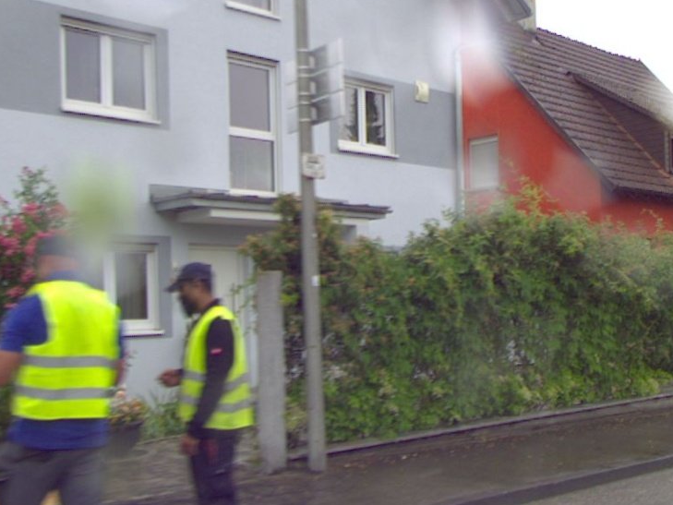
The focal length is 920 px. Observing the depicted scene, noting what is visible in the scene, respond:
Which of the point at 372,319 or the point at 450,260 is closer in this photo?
the point at 372,319

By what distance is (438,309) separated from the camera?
9.32m

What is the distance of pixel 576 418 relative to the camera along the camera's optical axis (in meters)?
10.8

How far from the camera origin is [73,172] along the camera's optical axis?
472 inches

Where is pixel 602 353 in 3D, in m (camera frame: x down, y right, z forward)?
(1.20, 3.30, 11.38)

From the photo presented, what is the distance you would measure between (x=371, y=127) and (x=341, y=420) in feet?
29.0

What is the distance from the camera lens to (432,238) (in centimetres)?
948

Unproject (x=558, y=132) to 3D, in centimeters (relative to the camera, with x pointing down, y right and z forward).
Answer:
(-271, 525, 2181)

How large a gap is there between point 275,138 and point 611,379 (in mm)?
6248

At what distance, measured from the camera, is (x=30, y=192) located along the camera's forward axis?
36.9 ft

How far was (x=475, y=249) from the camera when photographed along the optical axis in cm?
929

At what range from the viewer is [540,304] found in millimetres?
10681

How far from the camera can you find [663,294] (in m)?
12.0

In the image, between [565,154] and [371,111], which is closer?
[371,111]

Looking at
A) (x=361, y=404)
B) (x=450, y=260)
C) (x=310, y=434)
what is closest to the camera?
(x=310, y=434)

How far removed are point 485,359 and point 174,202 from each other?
4.96m

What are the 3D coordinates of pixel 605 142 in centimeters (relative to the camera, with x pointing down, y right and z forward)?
(-251, 645, 2222)

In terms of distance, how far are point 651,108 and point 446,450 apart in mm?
17144

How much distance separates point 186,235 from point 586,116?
1325 centimetres

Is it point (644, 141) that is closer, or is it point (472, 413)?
point (472, 413)

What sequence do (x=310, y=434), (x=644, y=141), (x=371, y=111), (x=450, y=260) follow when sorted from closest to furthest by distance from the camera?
(x=310, y=434) < (x=450, y=260) < (x=371, y=111) < (x=644, y=141)

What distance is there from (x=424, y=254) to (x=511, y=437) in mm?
2184

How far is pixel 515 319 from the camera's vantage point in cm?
1029
